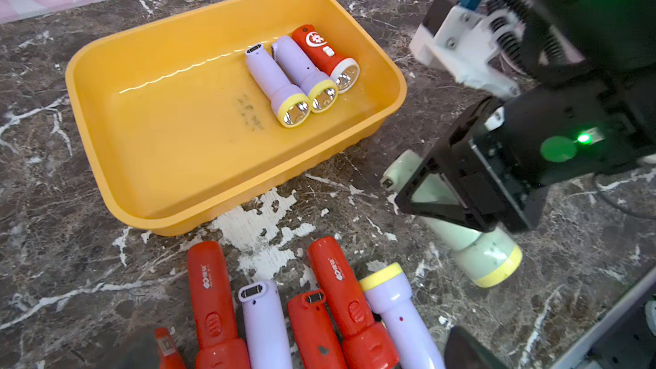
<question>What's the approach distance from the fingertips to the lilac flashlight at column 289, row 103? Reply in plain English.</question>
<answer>The lilac flashlight at column 289, row 103 lies ahead of the gripper tips, along the gripper axis, by 30.3 cm.</answer>
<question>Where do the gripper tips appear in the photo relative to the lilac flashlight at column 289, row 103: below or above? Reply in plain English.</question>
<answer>In the photo, the gripper tips are below the lilac flashlight at column 289, row 103.</answer>
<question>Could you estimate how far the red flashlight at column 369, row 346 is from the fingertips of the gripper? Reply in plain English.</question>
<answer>Distance from the claw tips to the red flashlight at column 369, row 346 is estimated at 20.3 cm.</answer>
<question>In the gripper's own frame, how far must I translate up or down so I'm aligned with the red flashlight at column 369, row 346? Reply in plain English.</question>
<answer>The up/down offset of the red flashlight at column 369, row 346 from the tool axis, in the tool frame, is 16.1 cm down.</answer>
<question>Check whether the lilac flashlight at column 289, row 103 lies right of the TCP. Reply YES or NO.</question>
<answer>NO</answer>
